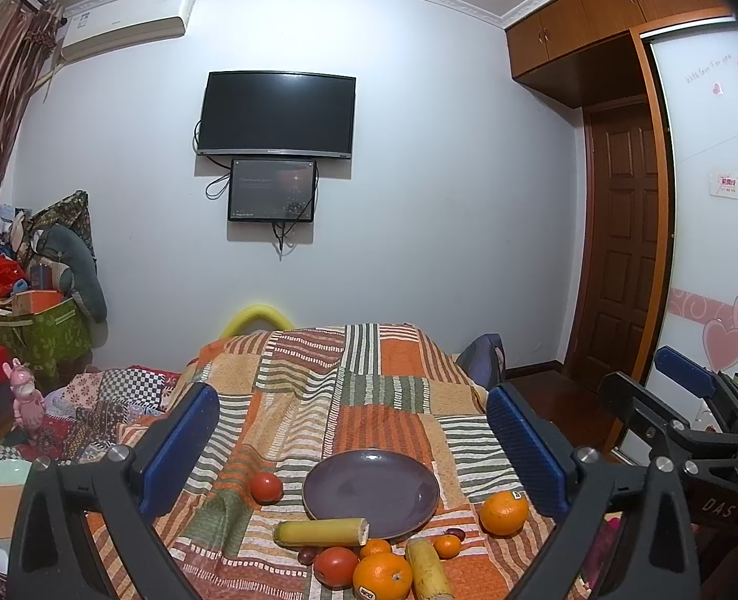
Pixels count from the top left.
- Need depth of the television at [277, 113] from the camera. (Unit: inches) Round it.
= 49
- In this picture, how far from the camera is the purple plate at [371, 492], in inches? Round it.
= 16
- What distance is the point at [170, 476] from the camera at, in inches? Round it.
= 3
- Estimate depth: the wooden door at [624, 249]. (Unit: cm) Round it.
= 157
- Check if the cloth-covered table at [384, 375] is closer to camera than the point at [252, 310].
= Yes
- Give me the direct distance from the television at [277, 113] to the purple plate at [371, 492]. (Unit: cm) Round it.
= 146
